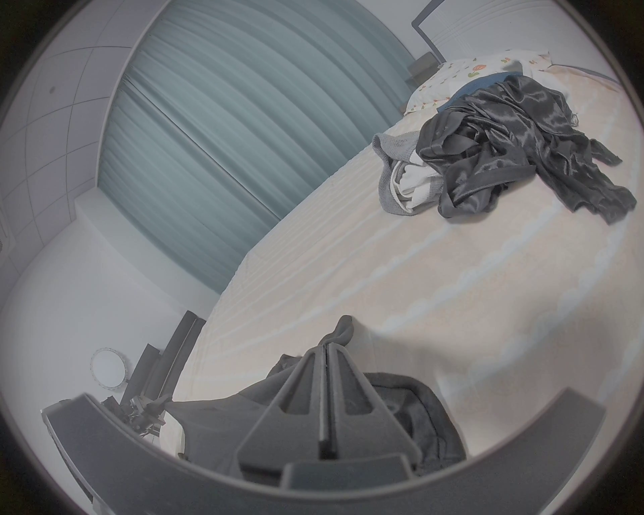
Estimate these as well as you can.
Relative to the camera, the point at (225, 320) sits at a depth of 644 millimeters.
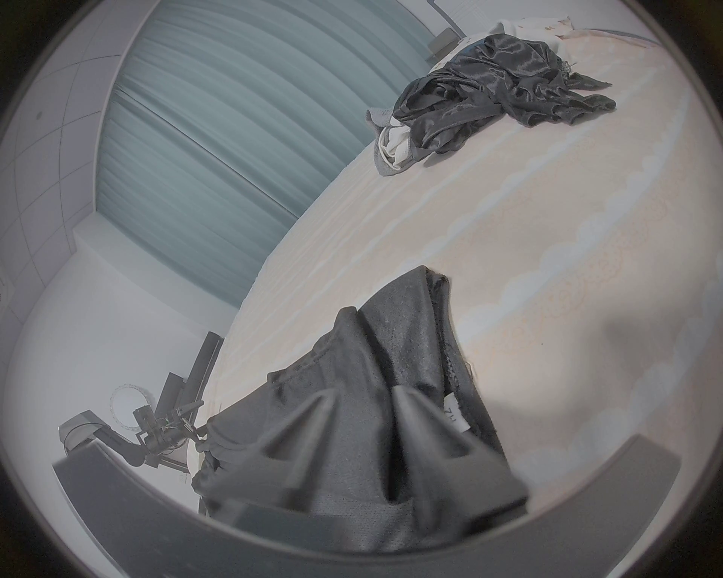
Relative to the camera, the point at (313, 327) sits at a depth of 235 millimeters.
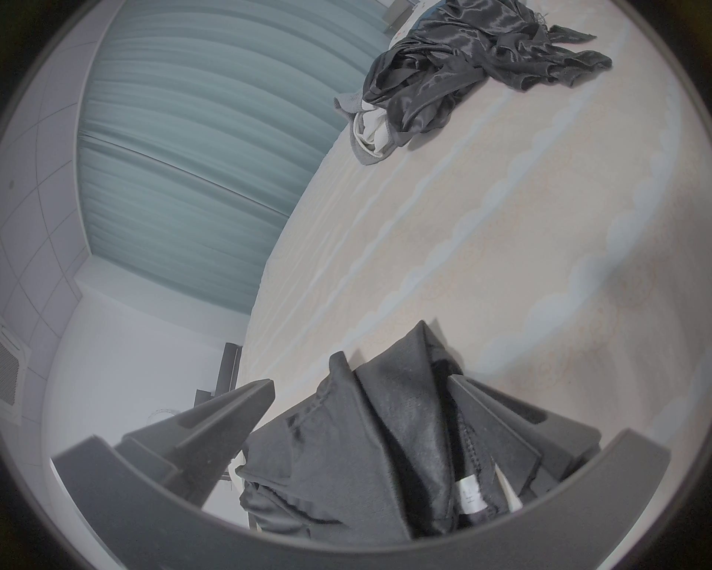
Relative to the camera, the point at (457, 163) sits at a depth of 142 millimeters.
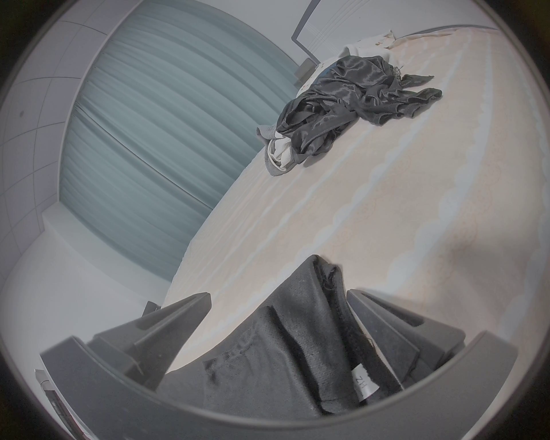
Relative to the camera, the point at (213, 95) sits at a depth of 1067 millimeters.
